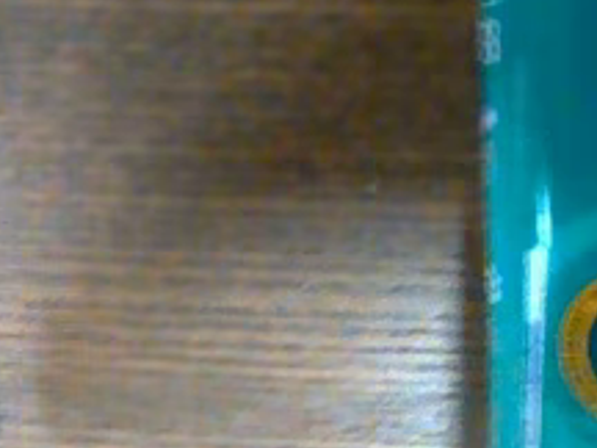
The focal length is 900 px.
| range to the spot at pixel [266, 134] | 8.8 cm |
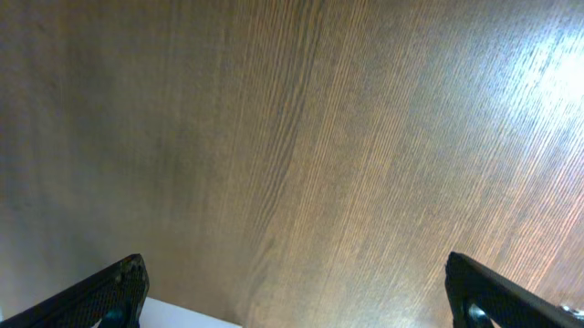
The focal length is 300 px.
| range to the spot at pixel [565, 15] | 24.5 cm |
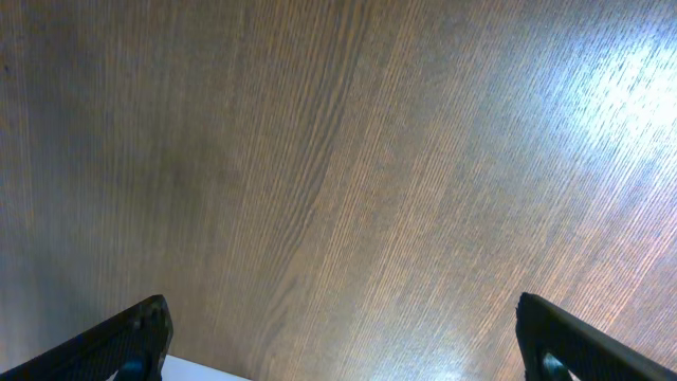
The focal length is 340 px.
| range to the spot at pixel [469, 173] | 28.2 cm |
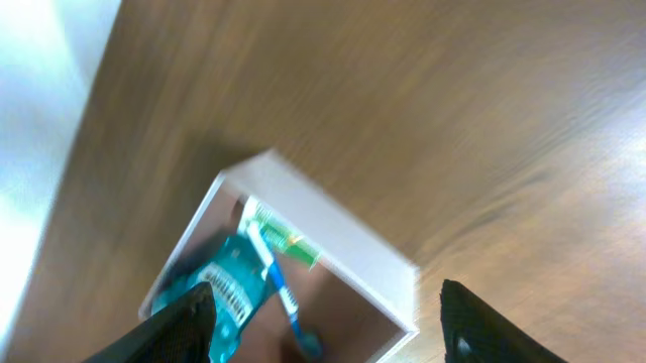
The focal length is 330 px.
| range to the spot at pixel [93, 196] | 43.4 cm |
